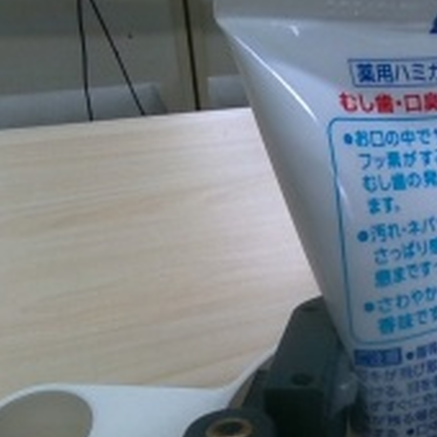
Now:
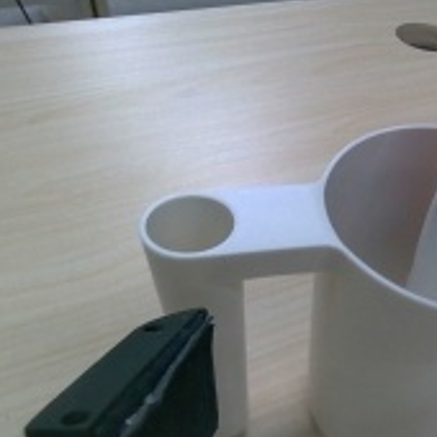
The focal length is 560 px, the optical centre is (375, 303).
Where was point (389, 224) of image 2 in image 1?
hidden
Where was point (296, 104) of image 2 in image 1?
hidden
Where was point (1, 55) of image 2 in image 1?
[46, 154]
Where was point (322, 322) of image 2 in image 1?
out of view
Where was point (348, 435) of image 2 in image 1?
out of view
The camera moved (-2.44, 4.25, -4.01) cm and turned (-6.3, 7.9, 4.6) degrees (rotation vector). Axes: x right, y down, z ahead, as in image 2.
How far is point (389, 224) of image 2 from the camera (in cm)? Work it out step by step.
In image 1: hidden, so can't triangulate
Depth ~ 18.6 cm
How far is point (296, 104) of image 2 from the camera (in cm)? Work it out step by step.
In image 1: hidden, so can't triangulate
Depth ~ 34.7 cm
